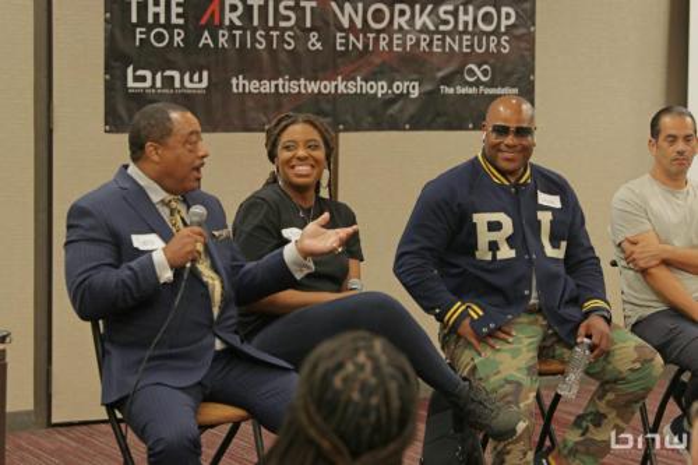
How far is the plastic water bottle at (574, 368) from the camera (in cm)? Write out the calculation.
Endpoints: (587, 338), (564, 398)
True size ≈ 20.1 cm
Apparent size = √((587 - 564)² + (398 - 338)²) = 64 px
Focal length ≈ 1870 px
Depth = focal length × true size / apparent size = 1870 × 20.1 / 64 = 587.3 cm
